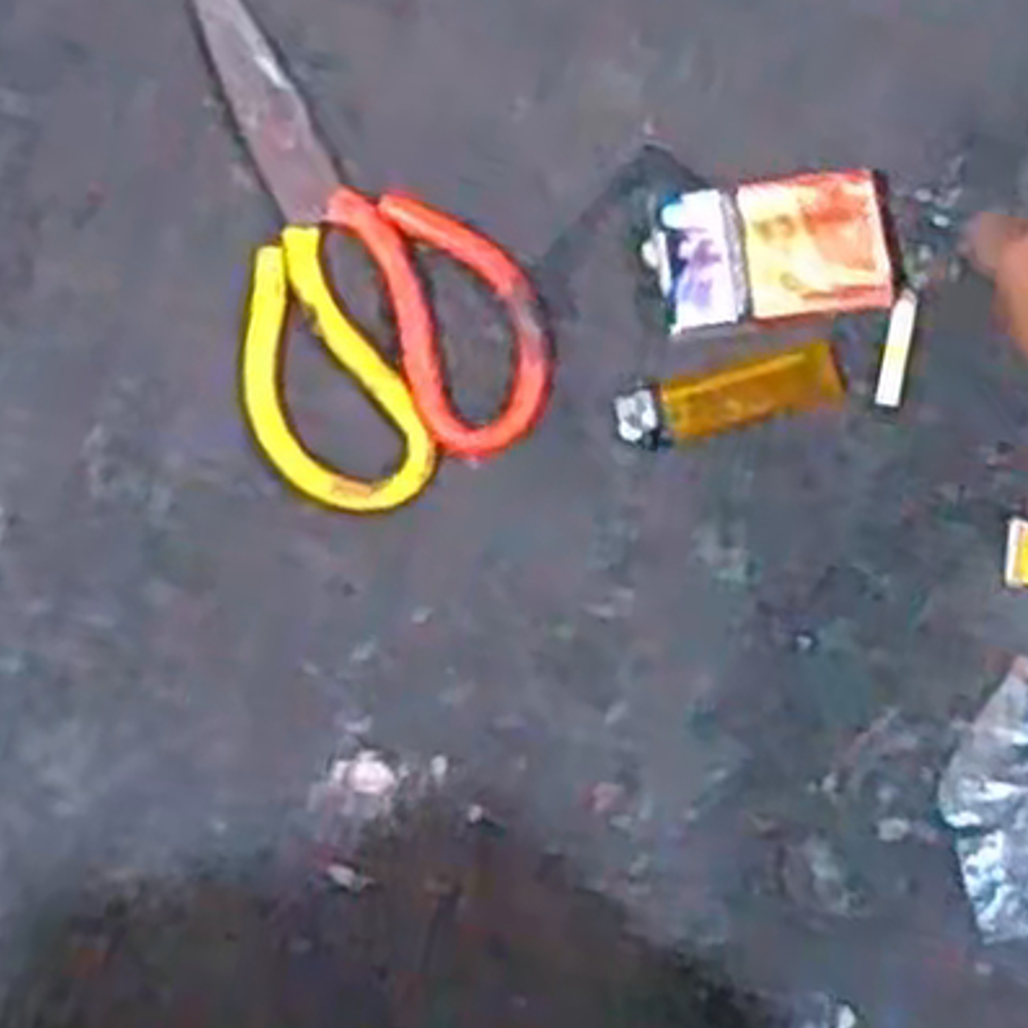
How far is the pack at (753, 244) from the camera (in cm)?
72.7
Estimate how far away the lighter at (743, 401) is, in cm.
71.8
